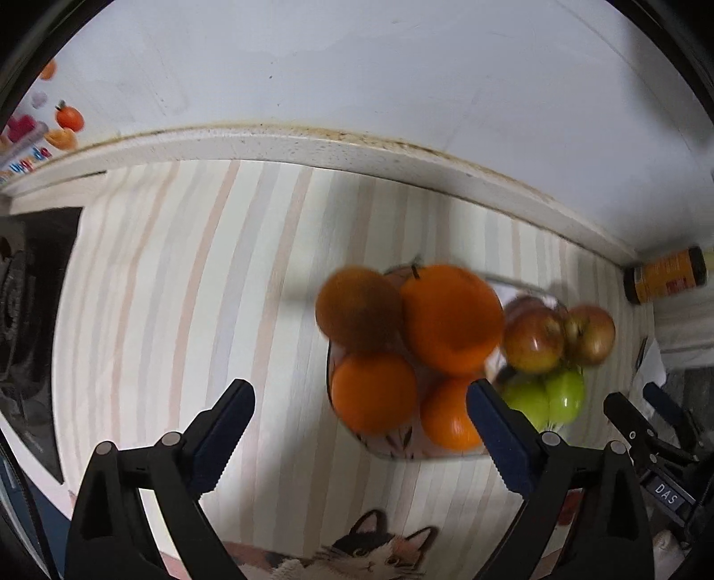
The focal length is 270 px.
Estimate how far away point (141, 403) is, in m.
0.187
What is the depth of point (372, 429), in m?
0.163
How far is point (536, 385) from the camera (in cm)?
19.3
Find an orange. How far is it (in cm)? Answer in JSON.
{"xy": [375, 397], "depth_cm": 15.9}
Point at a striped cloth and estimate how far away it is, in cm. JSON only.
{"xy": [199, 267], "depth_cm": 21.8}
